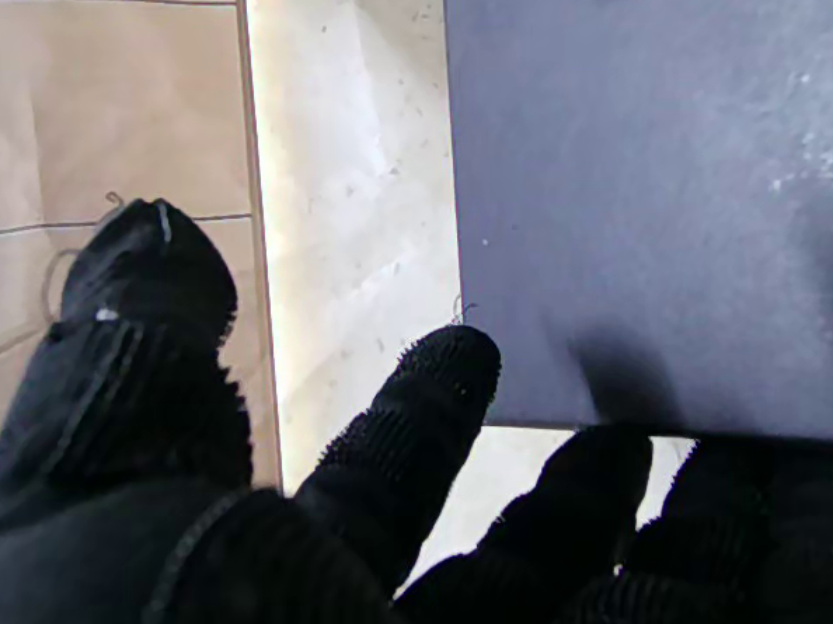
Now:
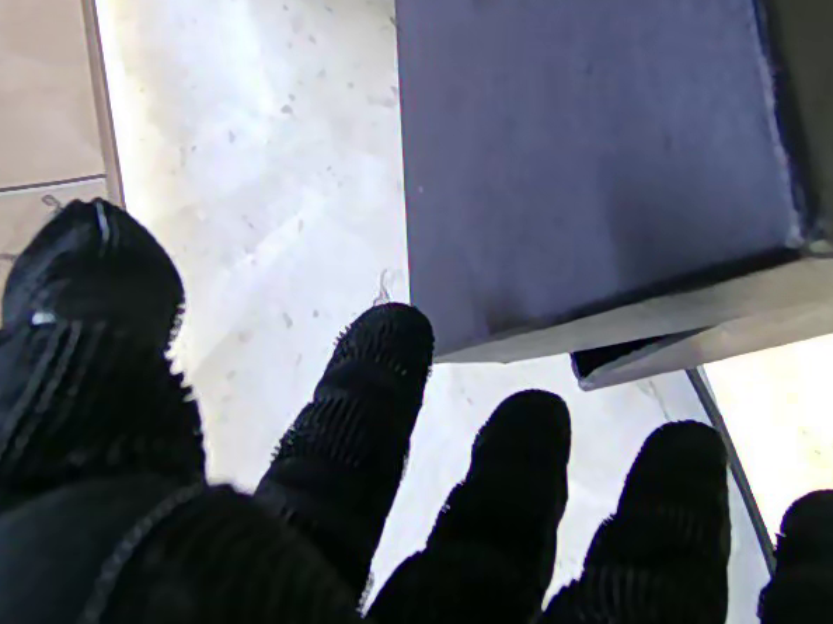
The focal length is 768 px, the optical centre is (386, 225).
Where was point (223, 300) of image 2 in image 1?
[331, 324]
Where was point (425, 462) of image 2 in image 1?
[476, 470]
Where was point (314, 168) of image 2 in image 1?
[412, 223]
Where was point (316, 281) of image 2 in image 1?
[405, 316]
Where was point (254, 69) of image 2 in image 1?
[371, 134]
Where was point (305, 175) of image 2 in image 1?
[404, 228]
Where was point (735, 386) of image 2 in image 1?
hidden
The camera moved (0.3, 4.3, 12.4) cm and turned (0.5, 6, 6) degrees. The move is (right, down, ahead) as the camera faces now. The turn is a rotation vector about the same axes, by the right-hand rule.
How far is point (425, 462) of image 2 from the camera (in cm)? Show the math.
Match in image 1: (476, 470)
Lens distortion: small
With the camera's turn undone = (476, 470) rotated by (-0.5, -6, -6) degrees = (421, 469)
Shift in y = 469 - 462 = 7 px, too small to triangulate
Depth: about 44.6 cm
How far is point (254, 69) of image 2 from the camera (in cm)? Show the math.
Match in image 1: (371, 134)
Lens distortion: small
With the camera's turn undone = (371, 134) rotated by (-0.5, -6, -6) degrees = (281, 146)
Shift in y = 146 - 69 = 77 px
Pixels from centre = 146 - 225 = -79 px
Depth = (focal length * move down - pixels from centre * move ahead) / shift = (768 * 4.3 - (-79) * 12.4) / 77 = (3302.4 - (-979.6)) / 77 = 4282 / 77 = 55.6 cm
